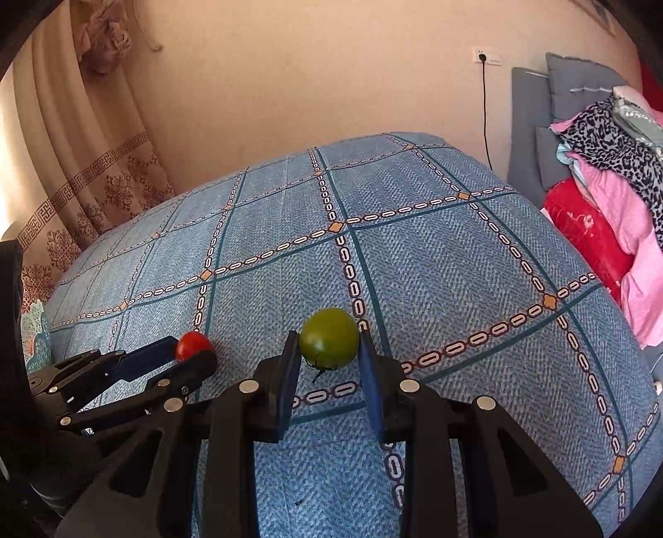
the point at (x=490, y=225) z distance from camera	177 mm
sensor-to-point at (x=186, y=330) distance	176 mm
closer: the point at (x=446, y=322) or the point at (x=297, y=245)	the point at (x=446, y=322)
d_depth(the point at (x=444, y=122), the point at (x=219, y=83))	203 mm
